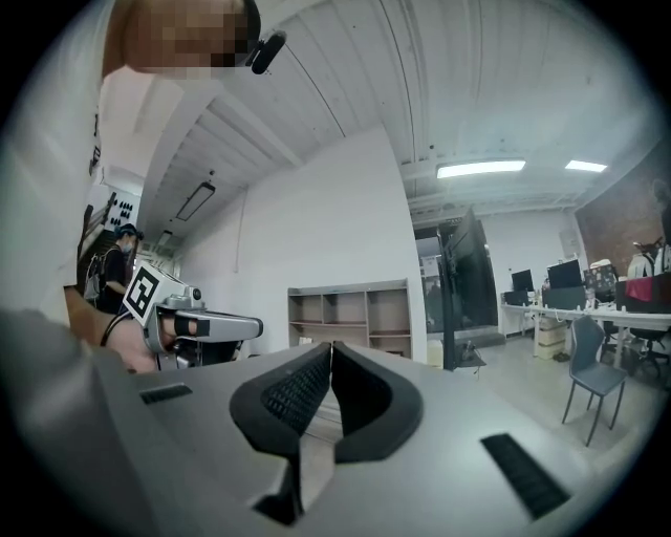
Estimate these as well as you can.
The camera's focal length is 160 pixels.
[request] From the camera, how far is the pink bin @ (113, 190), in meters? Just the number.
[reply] Not in the image.
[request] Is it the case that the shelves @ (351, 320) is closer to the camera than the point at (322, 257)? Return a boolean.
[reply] True
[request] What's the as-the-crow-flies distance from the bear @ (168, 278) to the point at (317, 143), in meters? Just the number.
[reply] Bear not visible.
